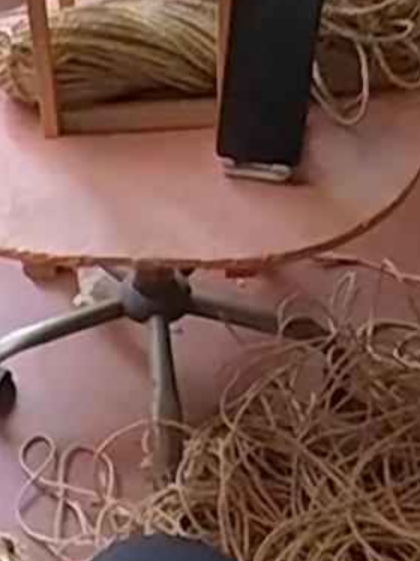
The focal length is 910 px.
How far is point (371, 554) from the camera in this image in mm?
952

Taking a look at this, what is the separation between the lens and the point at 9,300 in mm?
1290

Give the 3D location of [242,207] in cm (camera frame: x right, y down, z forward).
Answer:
(2.7, -6.2, 78.7)

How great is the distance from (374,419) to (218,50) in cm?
46.0

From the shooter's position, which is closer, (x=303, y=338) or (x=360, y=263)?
(x=303, y=338)

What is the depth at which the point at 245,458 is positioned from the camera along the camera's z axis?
1.03m

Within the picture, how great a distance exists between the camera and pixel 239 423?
1.09 m

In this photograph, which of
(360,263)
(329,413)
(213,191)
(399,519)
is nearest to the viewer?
(213,191)

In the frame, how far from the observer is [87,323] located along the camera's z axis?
1146mm

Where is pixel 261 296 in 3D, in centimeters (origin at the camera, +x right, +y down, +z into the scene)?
(6.6, 2.1, 119.0)

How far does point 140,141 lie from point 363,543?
1.553 feet

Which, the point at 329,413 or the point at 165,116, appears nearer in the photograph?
the point at 165,116

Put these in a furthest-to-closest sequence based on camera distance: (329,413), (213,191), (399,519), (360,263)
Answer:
(360,263)
(329,413)
(399,519)
(213,191)

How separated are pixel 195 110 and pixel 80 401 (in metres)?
0.47

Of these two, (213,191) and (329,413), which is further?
(329,413)

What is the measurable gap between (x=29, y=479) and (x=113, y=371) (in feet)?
0.62

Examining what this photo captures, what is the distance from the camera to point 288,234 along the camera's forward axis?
0.77m

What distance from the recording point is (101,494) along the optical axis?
101.4 cm

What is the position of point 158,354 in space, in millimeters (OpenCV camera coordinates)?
(-62, 88, 1069)

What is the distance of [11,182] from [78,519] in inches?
16.05

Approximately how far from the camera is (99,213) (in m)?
0.77

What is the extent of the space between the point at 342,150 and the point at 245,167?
0.315ft

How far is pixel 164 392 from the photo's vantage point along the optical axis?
3.394 feet
